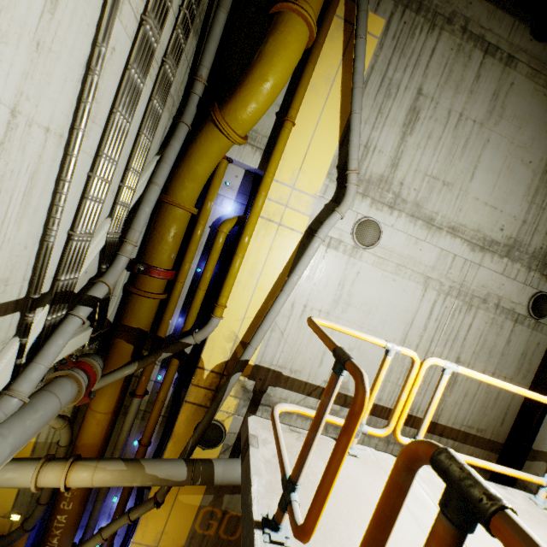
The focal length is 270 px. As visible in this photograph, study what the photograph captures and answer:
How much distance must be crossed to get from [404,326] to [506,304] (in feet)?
10.2

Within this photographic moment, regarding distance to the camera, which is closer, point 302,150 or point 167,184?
point 167,184

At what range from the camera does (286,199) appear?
670cm

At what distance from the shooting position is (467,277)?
24.7 ft

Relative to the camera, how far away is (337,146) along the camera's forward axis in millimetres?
6719

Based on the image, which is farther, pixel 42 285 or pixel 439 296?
pixel 439 296

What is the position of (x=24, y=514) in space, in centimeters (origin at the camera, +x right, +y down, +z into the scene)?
(-610, 591, 670)

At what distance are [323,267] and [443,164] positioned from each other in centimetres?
411

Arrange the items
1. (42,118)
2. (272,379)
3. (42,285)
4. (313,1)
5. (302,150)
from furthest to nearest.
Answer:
(272,379), (302,150), (313,1), (42,285), (42,118)

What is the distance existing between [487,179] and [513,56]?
312cm

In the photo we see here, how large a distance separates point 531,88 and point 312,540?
423 inches

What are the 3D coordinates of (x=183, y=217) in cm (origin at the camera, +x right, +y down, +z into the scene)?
(-208, -129, 631)

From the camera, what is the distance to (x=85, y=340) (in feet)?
17.7

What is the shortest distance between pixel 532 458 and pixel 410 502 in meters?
8.27

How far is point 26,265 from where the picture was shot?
3.24 metres

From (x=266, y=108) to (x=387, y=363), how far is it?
17.1 feet

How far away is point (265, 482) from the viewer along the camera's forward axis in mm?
2256

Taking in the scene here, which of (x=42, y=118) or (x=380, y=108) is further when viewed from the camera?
(x=380, y=108)

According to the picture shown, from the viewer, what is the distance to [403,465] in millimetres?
1047

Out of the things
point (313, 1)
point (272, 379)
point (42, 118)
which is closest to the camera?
point (42, 118)

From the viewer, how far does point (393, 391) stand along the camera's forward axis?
760 centimetres

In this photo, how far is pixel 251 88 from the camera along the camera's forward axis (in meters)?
5.23

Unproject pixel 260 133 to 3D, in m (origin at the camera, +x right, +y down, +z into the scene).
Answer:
(-0.31, -3.30, 6.46)
